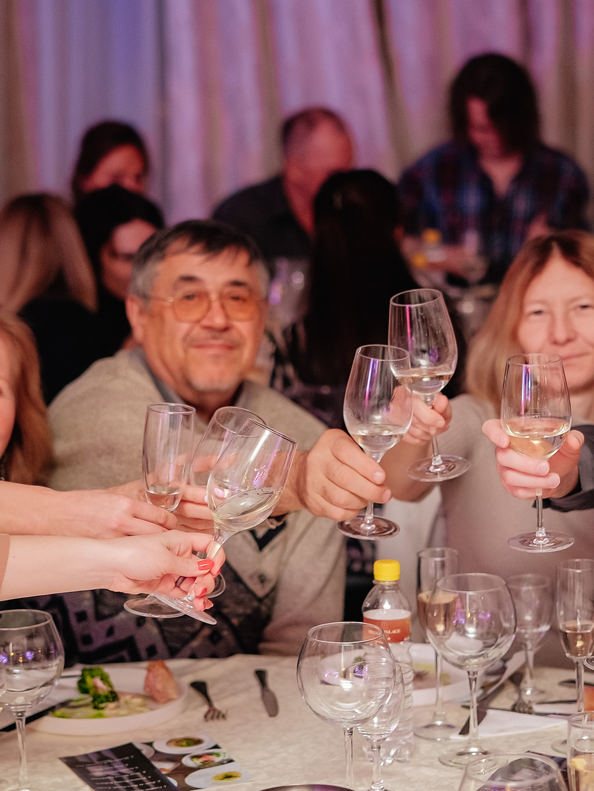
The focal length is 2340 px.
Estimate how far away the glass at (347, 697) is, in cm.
252.3
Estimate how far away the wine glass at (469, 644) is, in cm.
270.8
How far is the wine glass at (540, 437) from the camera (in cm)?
253.1
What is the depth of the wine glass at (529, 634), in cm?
293.5
